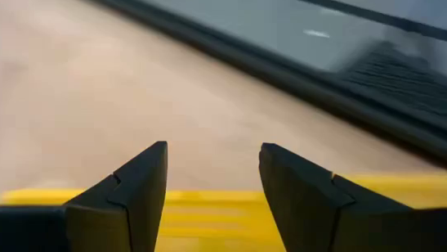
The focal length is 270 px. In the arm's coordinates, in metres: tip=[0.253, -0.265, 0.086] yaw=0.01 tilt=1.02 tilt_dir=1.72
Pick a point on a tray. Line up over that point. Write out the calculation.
Tray: pixel (193, 202)
Where the gripper would land: (229, 208)
Offset right in the picture ≈ -0.014 m
Offset up in the picture ≈ -0.010 m (measured in the arm's xy plane; from this camera angle, the point appears above the landing spot)
Picture right, in the arm's axes = (cos(yaw), sin(yaw)) = (cos(0.01), sin(0.01)) = (1.000, 0.010)
Picture up, in the arm's axes = (-sin(yaw), cos(yaw)) = (-0.010, 1.000)
Move = offset right · picture right + offset up · picture up = -0.014 · (1.000, 0.010) + (-0.010) · (-0.010, 1.000) = (-0.014, -0.010) m
Goal = tip + move = (0.253, -0.265) + (-0.014, -0.010) = (0.239, -0.275) m
Length of the move = √((-0.014)² + (-0.010)²) = 0.017 m
Lined up already (within 0.02 m)? 0.017 < 0.02, so yes
